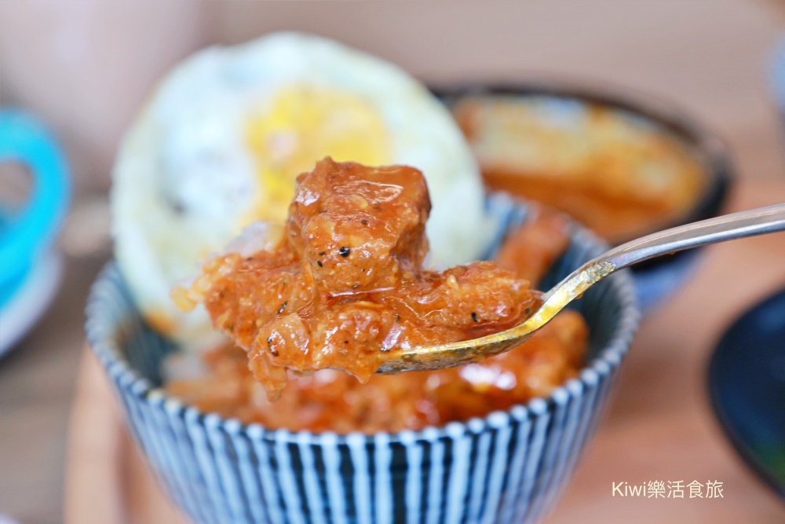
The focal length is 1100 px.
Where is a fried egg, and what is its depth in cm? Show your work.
Location: (262, 152)
Edge pixels: (115, 202), (447, 111)
Size in the image = sqrt((447 - 115)^2 + (202 - 111)^2) = 344 px
Actual size: about 8.4 cm
Distance = focal length * actual size / size in the image = 1100 * 8.4 / 344 = 26.9 cm
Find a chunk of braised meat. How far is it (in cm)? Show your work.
Location: (351, 280)
Edge pixels: (181, 296), (523, 280)
Size in the image = sqrt((523 - 181)^2 + (296 - 280)^2) = 342 px
Actual size: about 6.0 cm
Distance = focal length * actual size / size in the image = 1100 * 6.0 / 342 = 19.3 cm
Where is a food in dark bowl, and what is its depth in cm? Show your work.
Location: (598, 163)
Edge pixels: (436, 89), (716, 214)
Size in the image = sqrt((716 - 436)^2 + (214 - 89)^2) = 307 px
Actual size: about 8.8 cm
Distance = focal length * actual size / size in the image = 1100 * 8.8 / 307 = 31.5 cm
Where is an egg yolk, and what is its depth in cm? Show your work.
Location: (310, 141)
Edge pixels: (257, 170), (373, 106)
Size in the image = sqrt((373 - 257)^2 + (170 - 106)^2) = 132 px
Actual size: about 3.2 cm
Distance = focal length * actual size / size in the image = 1100 * 3.2 / 132 = 26.7 cm
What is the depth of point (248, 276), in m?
0.20
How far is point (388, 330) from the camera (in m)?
0.19
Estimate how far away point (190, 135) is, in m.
0.27
